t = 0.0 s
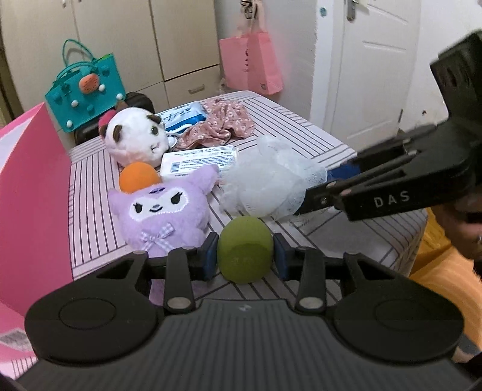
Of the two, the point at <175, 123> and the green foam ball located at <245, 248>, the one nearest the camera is the green foam ball located at <245, 248>.
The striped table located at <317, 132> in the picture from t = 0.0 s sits 302 mm from the camera.
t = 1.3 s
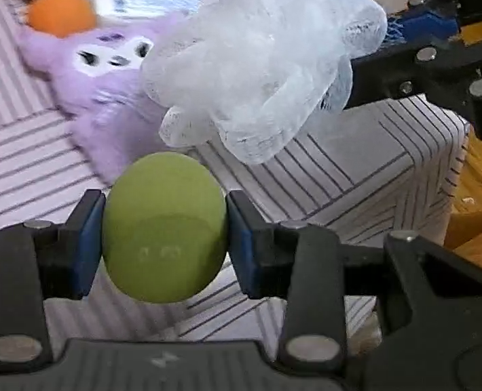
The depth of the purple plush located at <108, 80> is 266 mm.
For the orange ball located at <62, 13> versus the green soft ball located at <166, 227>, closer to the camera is the green soft ball.
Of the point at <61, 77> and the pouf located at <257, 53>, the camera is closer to the pouf located at <257, 53>.
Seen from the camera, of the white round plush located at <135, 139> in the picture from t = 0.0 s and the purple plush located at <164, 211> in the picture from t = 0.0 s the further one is the white round plush.
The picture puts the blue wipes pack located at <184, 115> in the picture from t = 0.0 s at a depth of 288 mm.
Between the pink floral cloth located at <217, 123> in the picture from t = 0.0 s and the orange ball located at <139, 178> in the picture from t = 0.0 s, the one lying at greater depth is the pink floral cloth.
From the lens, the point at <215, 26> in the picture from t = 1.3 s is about 173 mm away.
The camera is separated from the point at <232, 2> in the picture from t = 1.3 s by 173 mm.
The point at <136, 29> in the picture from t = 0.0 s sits 746 mm from the camera.
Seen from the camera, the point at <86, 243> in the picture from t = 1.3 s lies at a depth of 120 mm.
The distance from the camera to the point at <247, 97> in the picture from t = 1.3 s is 171 mm.
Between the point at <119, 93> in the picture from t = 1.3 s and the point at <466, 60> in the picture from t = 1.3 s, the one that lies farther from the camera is the point at <119, 93> in the picture from t = 1.3 s.
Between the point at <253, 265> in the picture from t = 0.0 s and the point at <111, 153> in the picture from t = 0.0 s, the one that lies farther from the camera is the point at <111, 153> in the picture from t = 0.0 s.
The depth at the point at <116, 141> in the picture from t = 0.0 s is 203 mm.
